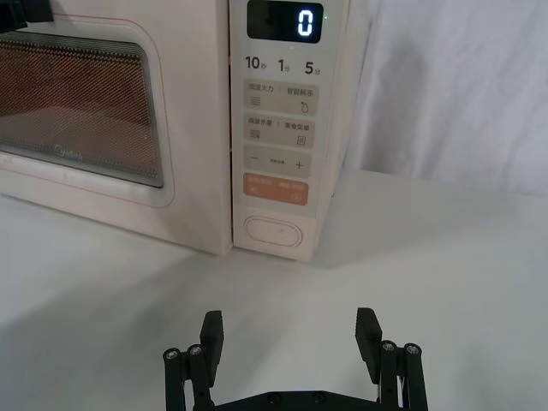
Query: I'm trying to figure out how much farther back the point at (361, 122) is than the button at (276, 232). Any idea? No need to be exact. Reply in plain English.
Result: The camera's distance to the point at (361, 122) is greater than its distance to the button at (276, 232) by 26cm.
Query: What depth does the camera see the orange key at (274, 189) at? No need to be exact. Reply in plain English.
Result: The orange key at (274, 189) appears at a camera distance of 30cm.
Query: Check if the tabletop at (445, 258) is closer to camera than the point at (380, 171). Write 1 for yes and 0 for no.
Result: 1
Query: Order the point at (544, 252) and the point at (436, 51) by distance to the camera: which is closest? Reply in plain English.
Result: Weighing the point at (544, 252) against the point at (436, 51) for camera distance, the nearer is the point at (544, 252).
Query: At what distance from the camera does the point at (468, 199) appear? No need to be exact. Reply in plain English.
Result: The depth of the point at (468, 199) is 48cm.
